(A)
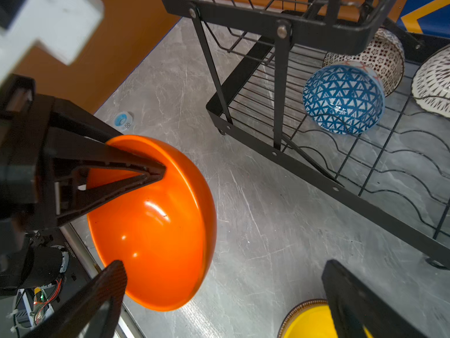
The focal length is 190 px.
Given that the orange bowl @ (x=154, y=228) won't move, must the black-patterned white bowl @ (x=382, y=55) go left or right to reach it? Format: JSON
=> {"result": "left"}
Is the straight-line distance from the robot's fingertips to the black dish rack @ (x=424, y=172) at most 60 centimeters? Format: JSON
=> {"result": true}
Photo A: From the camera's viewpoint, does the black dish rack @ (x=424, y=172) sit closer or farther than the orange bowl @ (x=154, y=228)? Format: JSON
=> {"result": "farther"}
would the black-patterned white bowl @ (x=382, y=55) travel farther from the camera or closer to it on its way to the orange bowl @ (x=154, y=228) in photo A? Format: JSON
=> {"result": "closer"}
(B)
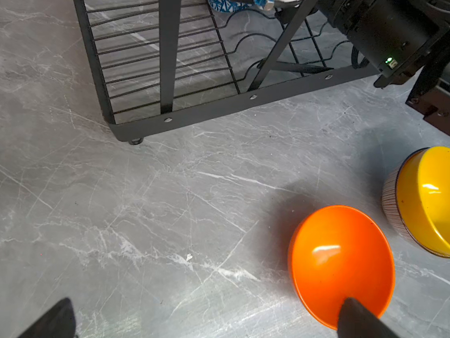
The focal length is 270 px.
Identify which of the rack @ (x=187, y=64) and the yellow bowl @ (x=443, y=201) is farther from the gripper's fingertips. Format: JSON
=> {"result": "yellow bowl"}
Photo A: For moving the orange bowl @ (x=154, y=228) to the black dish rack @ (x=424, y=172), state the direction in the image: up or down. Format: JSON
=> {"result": "up"}
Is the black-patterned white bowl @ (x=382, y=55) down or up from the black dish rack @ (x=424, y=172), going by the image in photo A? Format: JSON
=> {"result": "up"}
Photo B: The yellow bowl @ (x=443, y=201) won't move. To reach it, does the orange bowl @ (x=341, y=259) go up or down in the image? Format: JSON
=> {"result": "up"}
